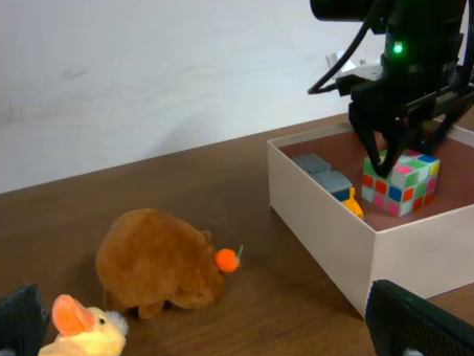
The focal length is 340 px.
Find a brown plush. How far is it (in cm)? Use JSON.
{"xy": [156, 253], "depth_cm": 28.4}
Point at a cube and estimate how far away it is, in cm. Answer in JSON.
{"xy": [400, 193], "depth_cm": 37.5}
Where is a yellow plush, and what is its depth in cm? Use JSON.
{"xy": [88, 345], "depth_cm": 24.1}
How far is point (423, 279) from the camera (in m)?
0.277
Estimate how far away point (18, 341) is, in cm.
8.2
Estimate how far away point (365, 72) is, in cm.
36.2
